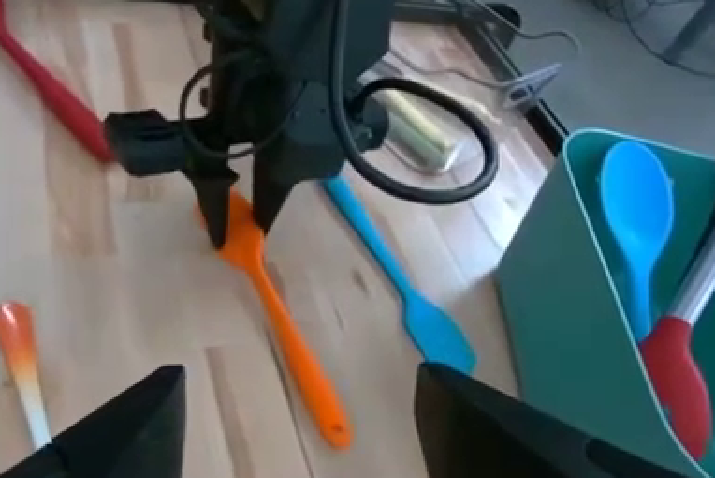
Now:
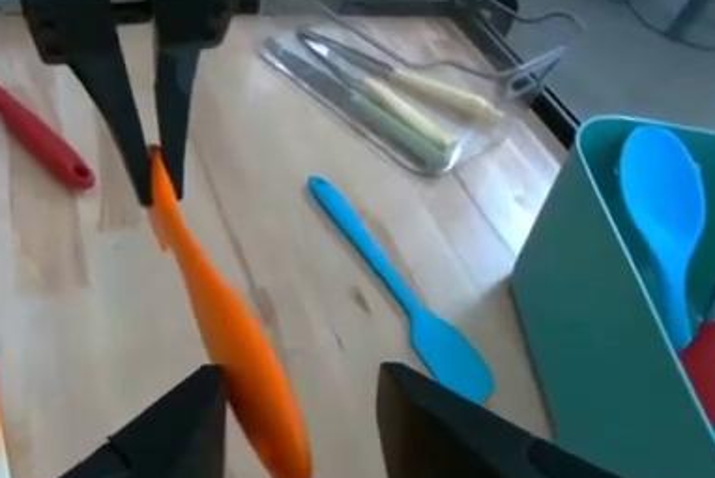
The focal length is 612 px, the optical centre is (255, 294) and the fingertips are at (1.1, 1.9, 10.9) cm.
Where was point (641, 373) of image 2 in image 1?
[603, 356]
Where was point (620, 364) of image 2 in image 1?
[587, 348]
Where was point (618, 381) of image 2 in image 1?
[584, 363]
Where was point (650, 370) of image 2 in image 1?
[612, 357]
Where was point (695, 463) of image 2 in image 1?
[646, 439]
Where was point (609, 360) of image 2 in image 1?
[577, 345]
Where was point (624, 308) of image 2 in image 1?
[594, 303]
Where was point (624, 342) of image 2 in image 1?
[591, 328]
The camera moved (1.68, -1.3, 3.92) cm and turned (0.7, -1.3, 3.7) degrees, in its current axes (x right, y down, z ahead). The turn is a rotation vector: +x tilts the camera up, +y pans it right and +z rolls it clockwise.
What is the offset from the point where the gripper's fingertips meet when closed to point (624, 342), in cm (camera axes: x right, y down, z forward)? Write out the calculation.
Match in image 1: (591, 328)
Lens distortion: small
With the camera's turn undone = (591, 328) rotated by (-0.7, 1.3, -3.7) degrees = (611, 313)
Disparity in y = 313 - 342 = -29 px
Pixels from centre = 313 - 294 = 19 px
Depth = (focal length * move down - pixels from centre * move ahead) / disparity = (612 * (-1.3) - 19 * 3.92) / (-29) = (-795.6 - 74.48) / (-29) = -870.08 / (-29) = 30.0 cm
Right of the camera: about 18.3 cm
Down from the camera: about 2.4 cm
From the fingertips = (right, down, depth) - fingertips = (18.3, 2.4, 30.0) - (1.1, 1.9, 10.9) = (17.2, 0.5, 19.1) cm
Between the fingers? no
